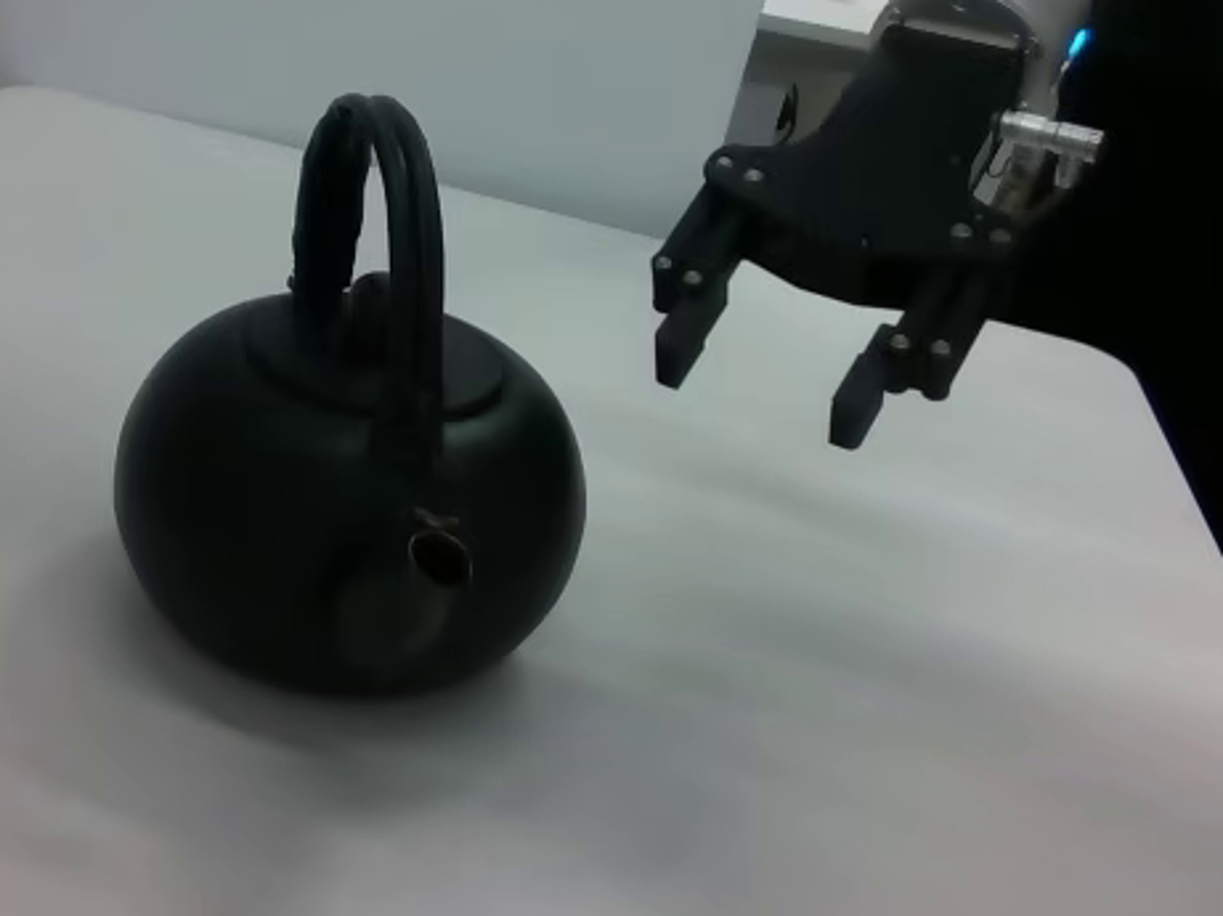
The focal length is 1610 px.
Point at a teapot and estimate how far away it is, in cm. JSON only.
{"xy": [351, 495], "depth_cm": 40.5}
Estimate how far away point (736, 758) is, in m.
0.460
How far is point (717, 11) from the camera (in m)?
0.804
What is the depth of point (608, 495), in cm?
58.5
